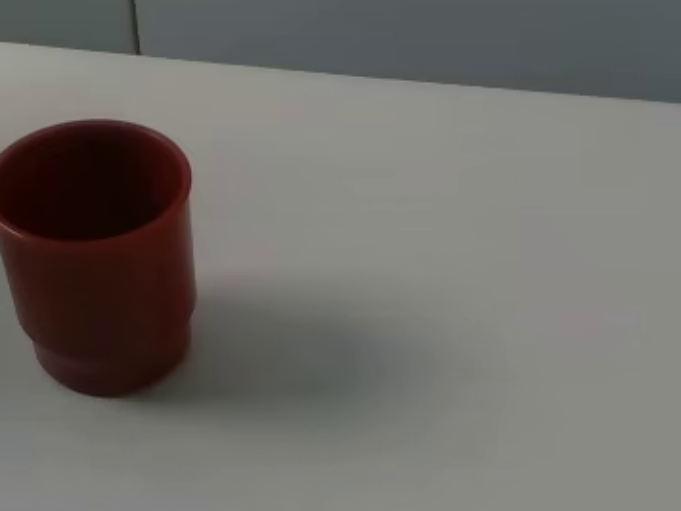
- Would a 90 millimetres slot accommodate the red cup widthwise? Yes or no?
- Yes.
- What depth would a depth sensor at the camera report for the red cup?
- 396 millimetres.
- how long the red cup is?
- 103 millimetres.
